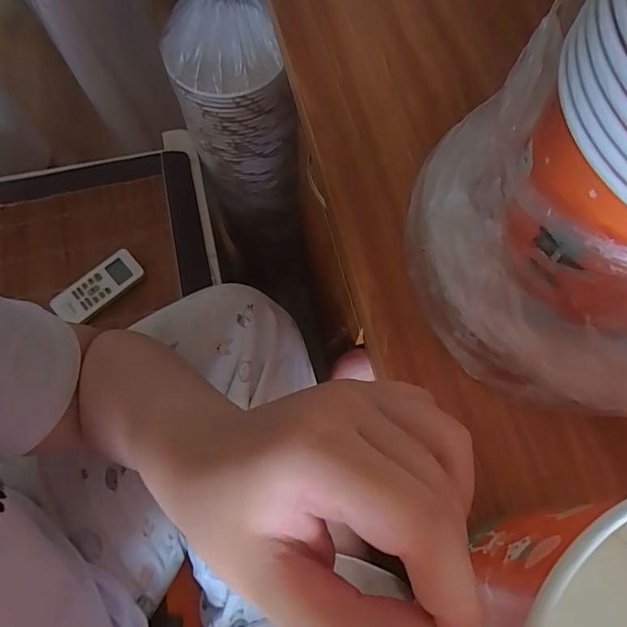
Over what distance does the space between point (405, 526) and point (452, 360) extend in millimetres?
178

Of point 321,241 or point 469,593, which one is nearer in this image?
point 469,593

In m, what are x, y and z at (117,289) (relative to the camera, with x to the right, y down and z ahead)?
(-0.285, -0.035, 0.655)

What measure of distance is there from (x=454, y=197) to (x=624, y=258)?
4.18 inches

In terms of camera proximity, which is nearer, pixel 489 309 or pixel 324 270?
pixel 489 309

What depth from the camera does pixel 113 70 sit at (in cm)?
85.4

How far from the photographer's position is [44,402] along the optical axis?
0.288 metres

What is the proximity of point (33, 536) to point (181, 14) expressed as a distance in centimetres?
57.3

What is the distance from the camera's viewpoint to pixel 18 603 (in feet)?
0.879

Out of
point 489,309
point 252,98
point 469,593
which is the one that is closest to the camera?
point 469,593

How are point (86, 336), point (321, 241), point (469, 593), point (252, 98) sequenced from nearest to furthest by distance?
point (469, 593) → point (86, 336) → point (252, 98) → point (321, 241)

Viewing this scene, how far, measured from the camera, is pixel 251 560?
145 mm

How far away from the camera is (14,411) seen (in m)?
0.276

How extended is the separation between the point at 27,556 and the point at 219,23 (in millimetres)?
616

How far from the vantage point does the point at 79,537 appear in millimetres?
401

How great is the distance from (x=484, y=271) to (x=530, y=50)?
126 mm

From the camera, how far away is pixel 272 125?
0.647 metres

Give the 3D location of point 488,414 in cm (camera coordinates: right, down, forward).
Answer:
(11.0, 6.3, 28.4)

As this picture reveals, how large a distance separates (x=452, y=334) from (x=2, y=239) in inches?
28.66

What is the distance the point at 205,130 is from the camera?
0.651 m

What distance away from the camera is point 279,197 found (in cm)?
78.9

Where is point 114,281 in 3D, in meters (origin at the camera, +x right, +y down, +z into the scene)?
(-0.291, -0.047, 0.659)
